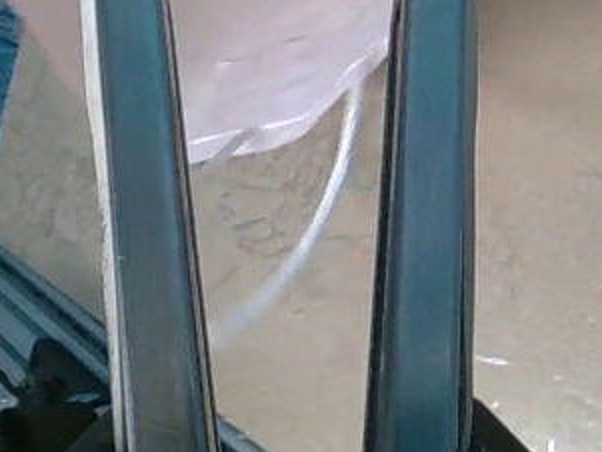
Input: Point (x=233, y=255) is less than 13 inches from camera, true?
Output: no
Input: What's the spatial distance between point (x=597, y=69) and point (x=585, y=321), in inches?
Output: 3.9
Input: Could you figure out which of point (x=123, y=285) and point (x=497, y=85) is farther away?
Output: point (x=497, y=85)
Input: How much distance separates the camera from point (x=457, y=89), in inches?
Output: 3.4
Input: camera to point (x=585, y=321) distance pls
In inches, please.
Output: 12.0
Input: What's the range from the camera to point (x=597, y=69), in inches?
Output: 12.1
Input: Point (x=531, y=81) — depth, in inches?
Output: 12.8
